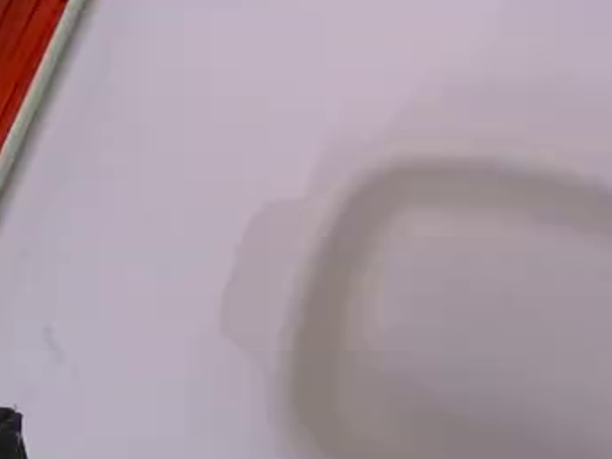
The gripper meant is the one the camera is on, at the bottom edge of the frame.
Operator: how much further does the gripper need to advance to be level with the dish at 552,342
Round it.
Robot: 16 cm more.
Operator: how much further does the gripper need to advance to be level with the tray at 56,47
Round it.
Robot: 26 cm more.
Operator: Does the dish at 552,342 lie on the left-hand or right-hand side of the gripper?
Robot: Confirmed: right.
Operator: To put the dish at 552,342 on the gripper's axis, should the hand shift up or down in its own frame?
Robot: Shift down.
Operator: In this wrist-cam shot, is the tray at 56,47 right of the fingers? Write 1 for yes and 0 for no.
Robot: 0
